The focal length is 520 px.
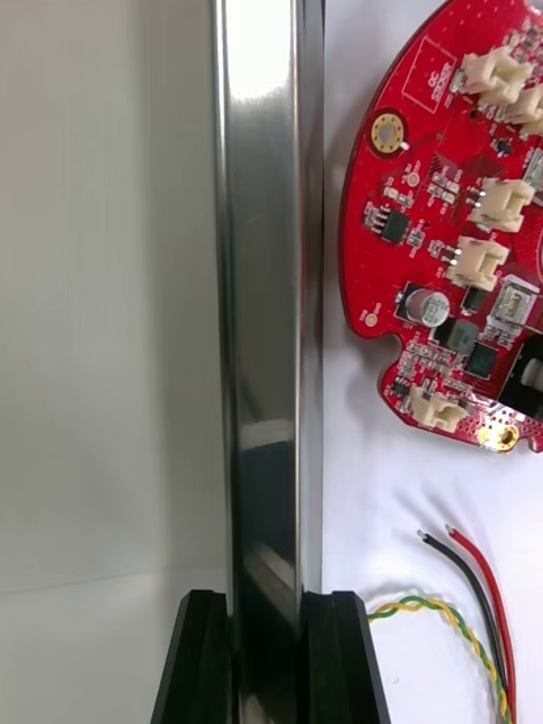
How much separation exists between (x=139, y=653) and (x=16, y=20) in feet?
0.414

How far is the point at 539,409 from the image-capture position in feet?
0.349

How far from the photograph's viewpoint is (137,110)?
90 mm

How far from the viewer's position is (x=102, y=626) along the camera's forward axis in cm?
11.3

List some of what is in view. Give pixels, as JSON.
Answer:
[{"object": "shiny rectangular metal tray", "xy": [266, 264]}]

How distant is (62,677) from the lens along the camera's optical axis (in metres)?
0.115

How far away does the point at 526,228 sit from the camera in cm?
10.3

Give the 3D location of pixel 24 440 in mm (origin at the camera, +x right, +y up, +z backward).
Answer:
(-48, -15, -101)

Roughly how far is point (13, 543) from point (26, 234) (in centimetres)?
6.2

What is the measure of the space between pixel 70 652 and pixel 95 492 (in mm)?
39

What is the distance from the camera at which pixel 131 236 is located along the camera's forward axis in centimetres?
9.5

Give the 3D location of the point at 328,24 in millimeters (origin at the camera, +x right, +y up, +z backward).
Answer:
(10, 62, -93)

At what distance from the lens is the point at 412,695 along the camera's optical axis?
0.133 m

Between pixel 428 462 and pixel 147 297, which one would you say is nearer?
pixel 147 297

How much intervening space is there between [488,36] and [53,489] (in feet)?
0.393

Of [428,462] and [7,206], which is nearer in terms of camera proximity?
[7,206]

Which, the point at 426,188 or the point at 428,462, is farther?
the point at 428,462

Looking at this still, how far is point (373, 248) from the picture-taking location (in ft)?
0.319
